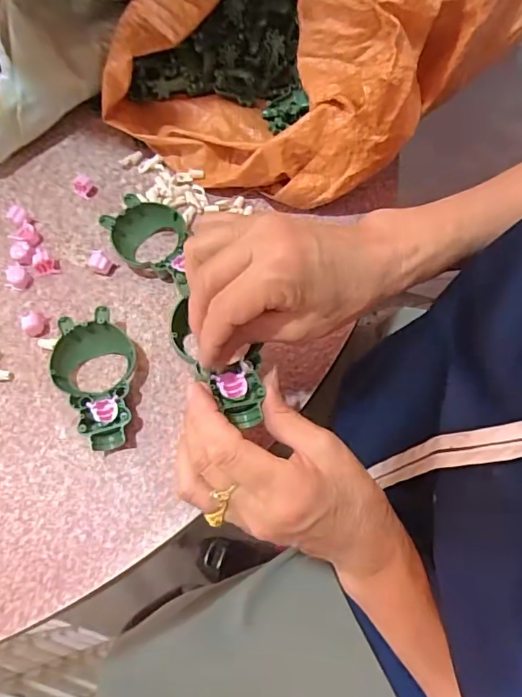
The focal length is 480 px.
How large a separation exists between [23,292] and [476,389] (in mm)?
355

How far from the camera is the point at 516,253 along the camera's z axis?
0.235 metres

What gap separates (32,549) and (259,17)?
49.6 centimetres

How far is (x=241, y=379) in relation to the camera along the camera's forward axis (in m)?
0.300

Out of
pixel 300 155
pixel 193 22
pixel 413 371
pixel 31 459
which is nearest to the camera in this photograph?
pixel 413 371

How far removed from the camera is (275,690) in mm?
453

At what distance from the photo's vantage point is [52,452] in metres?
0.348

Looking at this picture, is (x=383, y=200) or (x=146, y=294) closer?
(x=146, y=294)

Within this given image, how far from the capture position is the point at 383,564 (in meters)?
0.266

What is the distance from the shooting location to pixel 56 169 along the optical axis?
18.38 inches

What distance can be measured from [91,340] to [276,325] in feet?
0.555

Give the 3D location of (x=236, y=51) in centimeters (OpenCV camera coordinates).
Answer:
(-2.3, -28.5, 46.5)

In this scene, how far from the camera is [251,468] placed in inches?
9.25

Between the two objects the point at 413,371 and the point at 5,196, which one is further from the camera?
the point at 5,196

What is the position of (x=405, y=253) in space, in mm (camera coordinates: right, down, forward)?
(83, -54, 278)

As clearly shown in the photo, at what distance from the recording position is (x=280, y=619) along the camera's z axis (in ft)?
1.559

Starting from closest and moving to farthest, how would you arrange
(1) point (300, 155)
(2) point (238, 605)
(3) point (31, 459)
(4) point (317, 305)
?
(4) point (317, 305)
(3) point (31, 459)
(1) point (300, 155)
(2) point (238, 605)

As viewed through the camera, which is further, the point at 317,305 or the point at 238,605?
the point at 238,605

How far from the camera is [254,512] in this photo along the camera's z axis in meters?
0.243

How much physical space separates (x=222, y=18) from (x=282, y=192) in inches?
7.87

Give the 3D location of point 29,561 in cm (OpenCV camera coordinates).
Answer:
(-15.2, 14.0, 31.8)

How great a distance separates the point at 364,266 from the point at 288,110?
248 millimetres

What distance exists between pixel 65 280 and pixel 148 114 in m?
0.185
